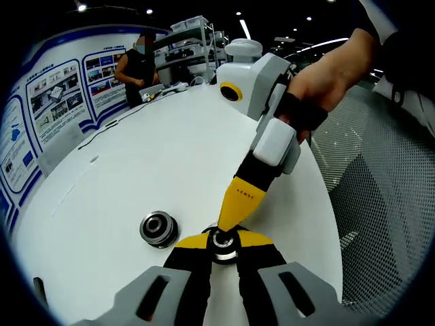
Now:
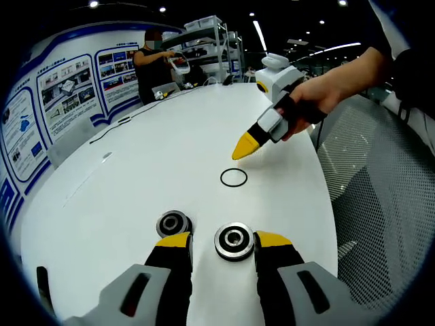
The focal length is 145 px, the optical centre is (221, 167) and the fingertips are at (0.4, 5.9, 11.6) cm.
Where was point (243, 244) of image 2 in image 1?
[233, 245]
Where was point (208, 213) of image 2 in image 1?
[194, 213]
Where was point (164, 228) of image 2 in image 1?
[148, 231]
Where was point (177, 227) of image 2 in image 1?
[160, 228]
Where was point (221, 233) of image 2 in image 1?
[210, 233]
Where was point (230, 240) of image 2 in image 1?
[219, 240]
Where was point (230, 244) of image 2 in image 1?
[219, 246]
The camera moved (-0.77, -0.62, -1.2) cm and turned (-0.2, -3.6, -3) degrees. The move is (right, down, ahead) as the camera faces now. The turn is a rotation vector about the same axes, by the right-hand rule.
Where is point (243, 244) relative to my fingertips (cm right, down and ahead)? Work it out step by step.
Same point in image 1: (233, 245)
Lens distortion: too large to triangulate
Estimated depth ≈ 12.9 cm
Right of the camera ≈ 2.2 cm
Down from the camera ≈ 7.7 cm
Offset = (right, down, depth) - fingertips = (2.2, 7.7, 12.9) - (0.4, 5.9, 11.6) = (1.8, 1.8, 1.3) cm
Between the fingers? no
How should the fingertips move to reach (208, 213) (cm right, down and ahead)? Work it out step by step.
Same point in image 1: (194, 213)
Lens distortion: small
Corrected for the turn = (194, 213) rotated by (0.2, 3.6, 3) degrees = (201, 211)
Parallax in x = 201 - 208 = -7 px, too small to triangulate
Estimated depth ≈ 18.6 cm
Right of the camera ≈ -1.8 cm
Down from the camera ≈ 6.2 cm
Offset = (right, down, depth) - fingertips = (-1.8, 6.2, 18.6) - (0.4, 5.9, 11.6) = (-2.2, 0.3, 7.0) cm
Between the fingers? no
